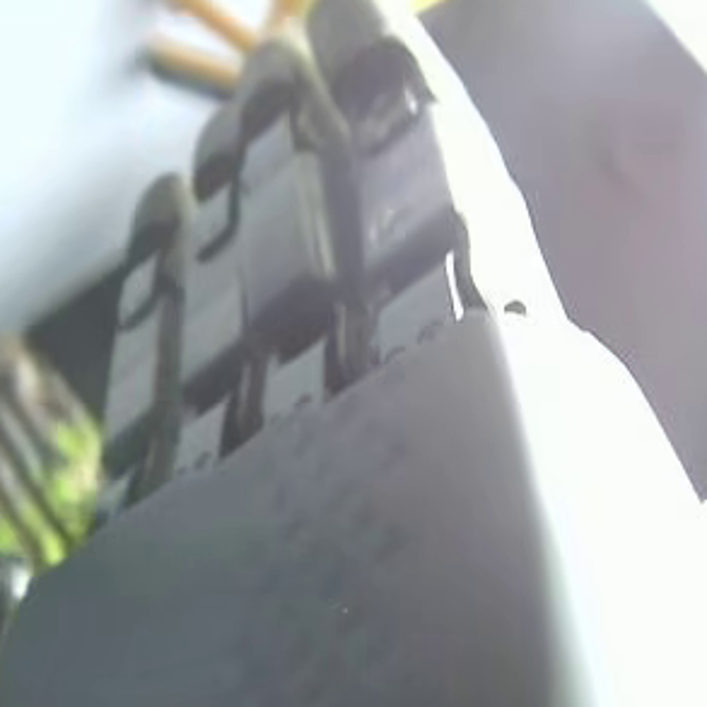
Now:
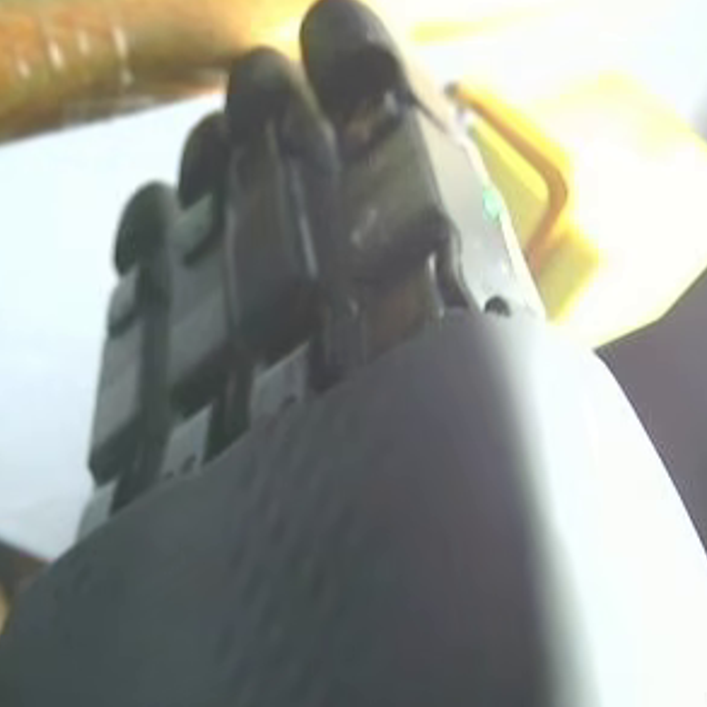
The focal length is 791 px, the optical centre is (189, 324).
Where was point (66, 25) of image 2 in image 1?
out of view
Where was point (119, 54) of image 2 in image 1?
out of view
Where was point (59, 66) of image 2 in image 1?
out of view
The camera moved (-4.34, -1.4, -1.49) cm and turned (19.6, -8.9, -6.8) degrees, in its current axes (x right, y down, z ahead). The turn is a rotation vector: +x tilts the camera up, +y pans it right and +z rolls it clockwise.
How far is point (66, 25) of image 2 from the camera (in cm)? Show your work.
Same point in image 1: out of view, so can't triangulate
Depth by eye ≈ 16.4 cm
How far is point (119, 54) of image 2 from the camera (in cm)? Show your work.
Same point in image 1: out of view, so can't triangulate
Depth by eye ≈ 16.9 cm
